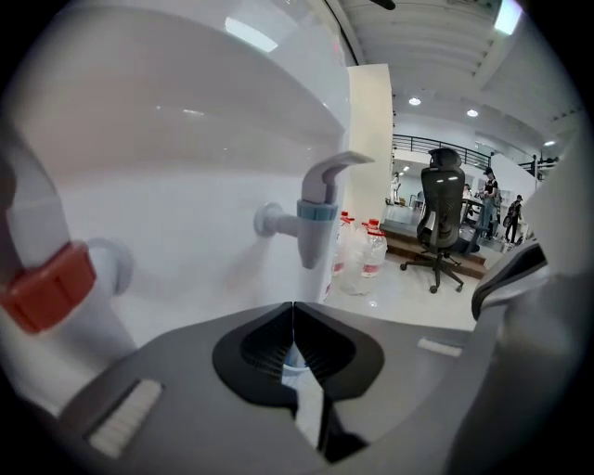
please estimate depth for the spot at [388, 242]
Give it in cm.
I'd estimate 159 cm.
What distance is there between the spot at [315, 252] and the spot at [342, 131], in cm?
About 11 cm apart.
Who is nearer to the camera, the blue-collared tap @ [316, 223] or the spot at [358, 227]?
The blue-collared tap @ [316, 223] sits closer.
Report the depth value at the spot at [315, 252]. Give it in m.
I'd say 0.09 m.
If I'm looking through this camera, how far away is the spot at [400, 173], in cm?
Somewhere near 526 cm.
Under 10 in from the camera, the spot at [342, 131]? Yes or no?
Yes
